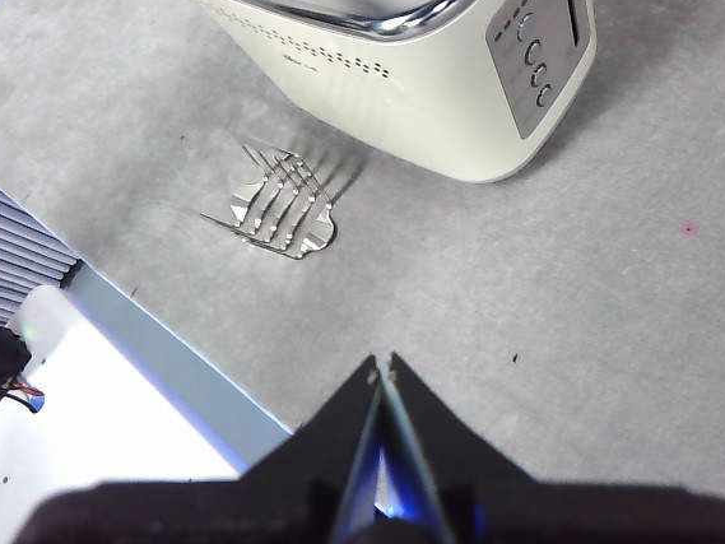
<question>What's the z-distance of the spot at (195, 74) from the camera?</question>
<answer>Maybe 57.5 cm.</answer>
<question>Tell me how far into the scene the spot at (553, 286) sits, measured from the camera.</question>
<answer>It's roughly 37.1 cm from the lens.</answer>
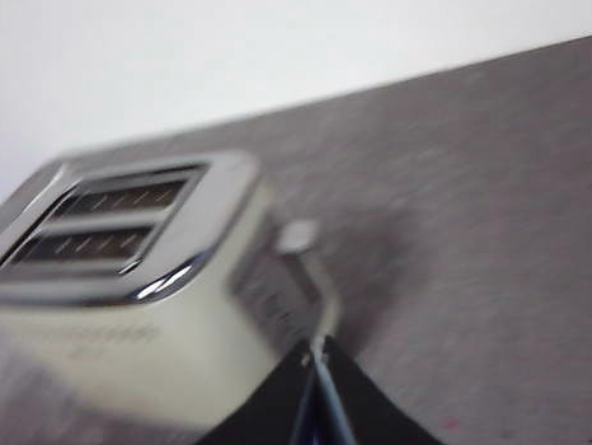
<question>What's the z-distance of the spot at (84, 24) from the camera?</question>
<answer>Maybe 88.3 cm.</answer>
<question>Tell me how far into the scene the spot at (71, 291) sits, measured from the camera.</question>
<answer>It's roughly 37.5 cm from the lens.</answer>
